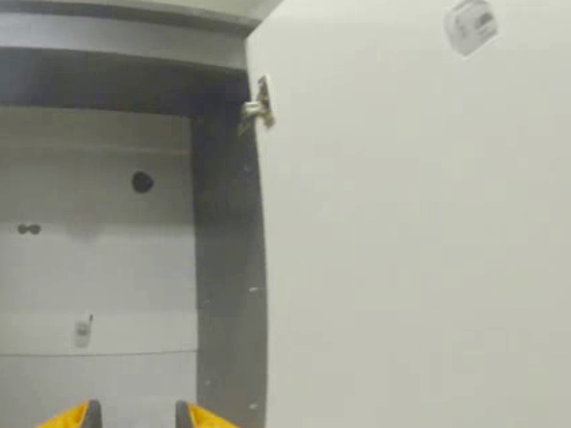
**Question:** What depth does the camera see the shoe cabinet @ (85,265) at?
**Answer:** 59 centimetres

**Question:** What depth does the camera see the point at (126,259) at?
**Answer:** 62 centimetres

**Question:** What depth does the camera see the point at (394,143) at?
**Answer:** 32 centimetres

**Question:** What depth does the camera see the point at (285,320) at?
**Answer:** 43 centimetres

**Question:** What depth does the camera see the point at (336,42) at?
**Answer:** 38 centimetres

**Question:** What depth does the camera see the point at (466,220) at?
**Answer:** 27 centimetres

